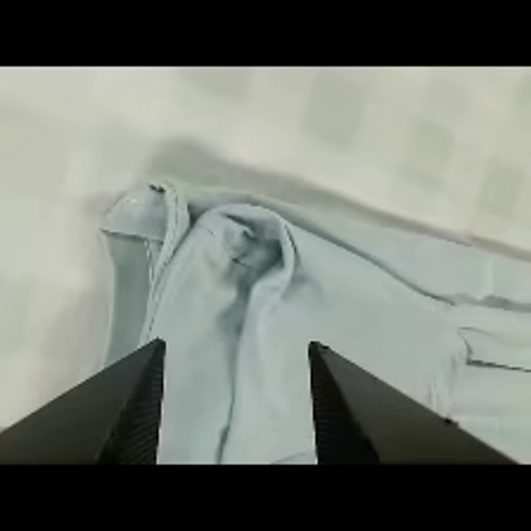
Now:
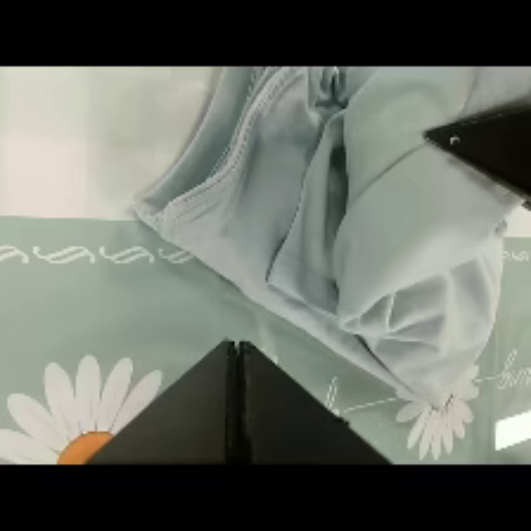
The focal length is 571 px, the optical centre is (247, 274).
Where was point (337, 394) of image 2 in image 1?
out of view
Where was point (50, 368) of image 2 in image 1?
out of view
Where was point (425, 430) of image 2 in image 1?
out of view
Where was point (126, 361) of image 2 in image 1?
out of view
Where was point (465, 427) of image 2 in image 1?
out of view
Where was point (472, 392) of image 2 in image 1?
out of view
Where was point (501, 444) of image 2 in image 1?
out of view
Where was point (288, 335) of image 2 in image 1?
out of view
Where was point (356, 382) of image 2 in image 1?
out of view
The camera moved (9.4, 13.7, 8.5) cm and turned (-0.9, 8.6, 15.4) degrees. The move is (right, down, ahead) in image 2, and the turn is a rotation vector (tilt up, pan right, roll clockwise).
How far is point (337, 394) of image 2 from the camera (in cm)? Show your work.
Same point in image 1: out of view, so can't triangulate
Estimated depth ≈ 41.2 cm
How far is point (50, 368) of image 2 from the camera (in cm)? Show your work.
Same point in image 1: out of view, so can't triangulate
Estimated depth ≈ 29.1 cm
